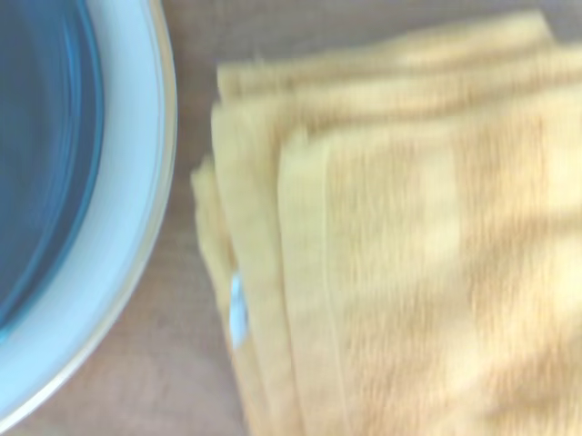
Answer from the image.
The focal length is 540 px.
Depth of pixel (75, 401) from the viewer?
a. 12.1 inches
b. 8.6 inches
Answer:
b. 8.6 inches
